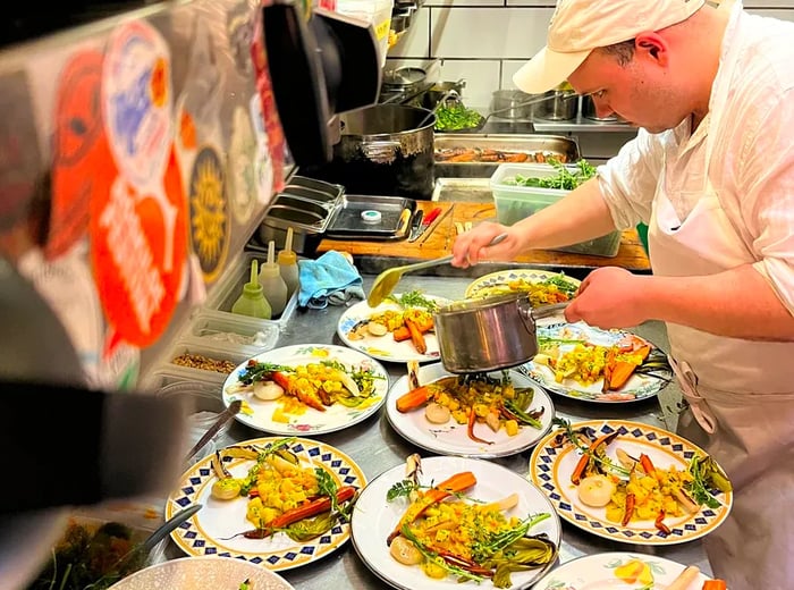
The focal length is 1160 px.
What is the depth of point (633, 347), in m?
1.752
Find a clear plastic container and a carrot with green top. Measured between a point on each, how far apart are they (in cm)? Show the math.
Clear plastic container: pixel (538, 201), depth ≈ 212.0 cm
Carrot with green top: pixel (301, 513), depth ≈ 138.8 cm
Difference in the image plane ≈ 57.1 cm
Depth difference = 212.0 − 138.8 = 73.2 cm
Straight-line distance = √(difference in the image plane² + depth difference²) = √(57.1² + 73.2²) = 92.8 cm
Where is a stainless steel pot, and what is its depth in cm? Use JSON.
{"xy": [489, 333], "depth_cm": 161.2}
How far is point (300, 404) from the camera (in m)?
1.618
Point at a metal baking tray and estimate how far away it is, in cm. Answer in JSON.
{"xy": [497, 148], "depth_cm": 272.9}
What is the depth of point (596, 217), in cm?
181.4
